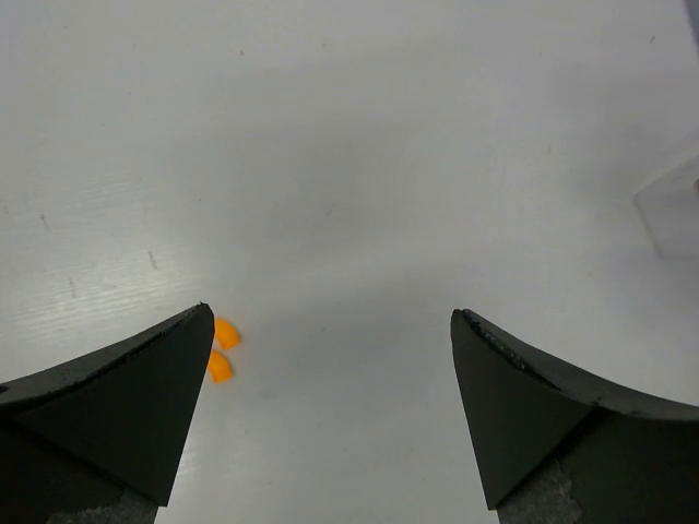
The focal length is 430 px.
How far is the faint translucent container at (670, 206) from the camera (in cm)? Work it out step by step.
Actual span: about 10.2 cm
Edges: (666, 174), (666, 258)
Span in the image = 258 - 174 = 84 px
Distance from the camera = focal length * actual span / span in the image = 430 * 10.2 / 84 = 52.2 cm
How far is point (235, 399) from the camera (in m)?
0.371
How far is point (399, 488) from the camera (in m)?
0.405
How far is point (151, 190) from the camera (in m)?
0.367
